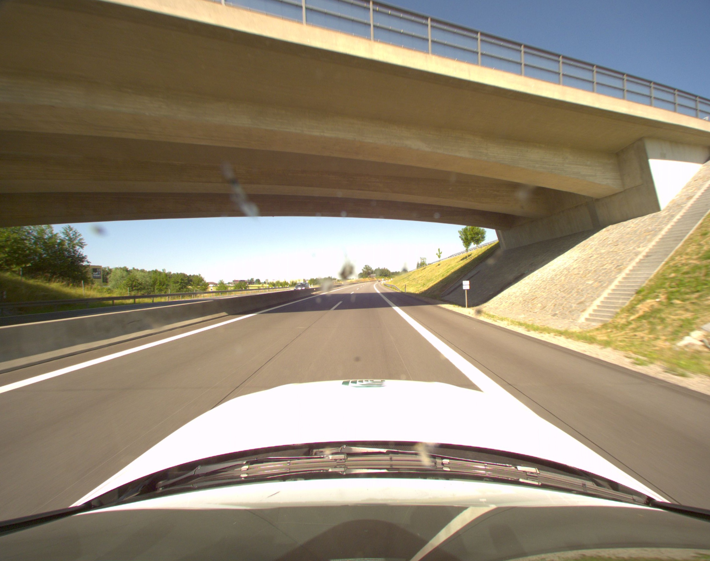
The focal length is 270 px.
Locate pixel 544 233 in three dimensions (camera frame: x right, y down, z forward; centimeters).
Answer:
(1561, -379, 2246)

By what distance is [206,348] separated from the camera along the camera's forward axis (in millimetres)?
6258

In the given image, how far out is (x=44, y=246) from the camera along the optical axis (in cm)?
2399

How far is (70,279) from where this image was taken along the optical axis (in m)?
26.4

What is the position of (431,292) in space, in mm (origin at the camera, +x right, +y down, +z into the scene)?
(8879, 1625, 33201)

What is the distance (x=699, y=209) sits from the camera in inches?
468

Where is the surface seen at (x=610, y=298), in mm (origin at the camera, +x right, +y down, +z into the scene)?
(9770, 776, 10375)

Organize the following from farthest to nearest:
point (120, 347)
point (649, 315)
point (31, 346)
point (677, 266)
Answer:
point (677, 266), point (649, 315), point (120, 347), point (31, 346)

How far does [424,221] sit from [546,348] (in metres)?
20.3

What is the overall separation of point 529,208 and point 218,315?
71.7ft

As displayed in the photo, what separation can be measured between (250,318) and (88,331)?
17.1ft

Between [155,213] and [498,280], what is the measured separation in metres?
24.8

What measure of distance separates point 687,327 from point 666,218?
29.2 ft

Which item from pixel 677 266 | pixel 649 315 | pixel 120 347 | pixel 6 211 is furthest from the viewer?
pixel 6 211

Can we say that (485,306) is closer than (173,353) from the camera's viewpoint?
No

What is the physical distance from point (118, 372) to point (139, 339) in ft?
11.1

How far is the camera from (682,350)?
6.55 meters

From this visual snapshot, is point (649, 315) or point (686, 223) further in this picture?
point (686, 223)

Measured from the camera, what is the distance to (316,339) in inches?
277

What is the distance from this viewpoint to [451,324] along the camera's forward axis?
918 centimetres

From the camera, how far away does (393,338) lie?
6.93 metres

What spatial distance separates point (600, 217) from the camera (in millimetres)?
17040

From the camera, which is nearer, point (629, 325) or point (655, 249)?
point (629, 325)
